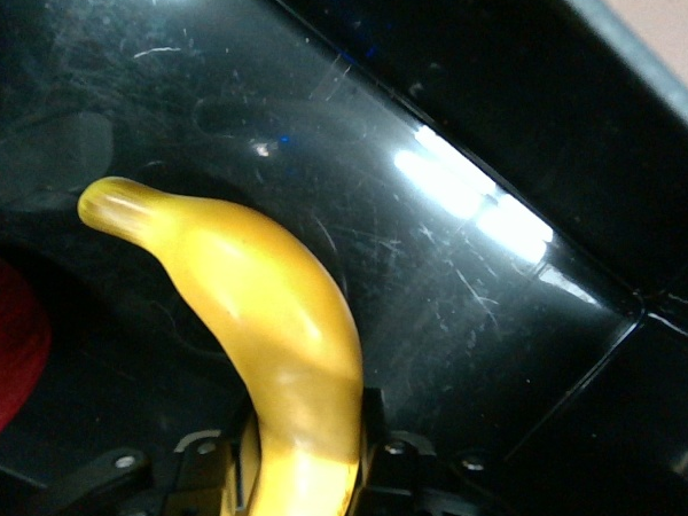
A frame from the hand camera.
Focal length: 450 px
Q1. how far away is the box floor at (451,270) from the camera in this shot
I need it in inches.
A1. 6.8

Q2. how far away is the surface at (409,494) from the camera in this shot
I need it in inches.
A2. 3.7

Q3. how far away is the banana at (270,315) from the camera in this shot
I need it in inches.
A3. 5.0

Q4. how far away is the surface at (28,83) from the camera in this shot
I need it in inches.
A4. 5.6

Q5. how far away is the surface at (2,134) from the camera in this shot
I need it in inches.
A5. 5.8

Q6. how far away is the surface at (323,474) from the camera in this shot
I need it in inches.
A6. 5.3

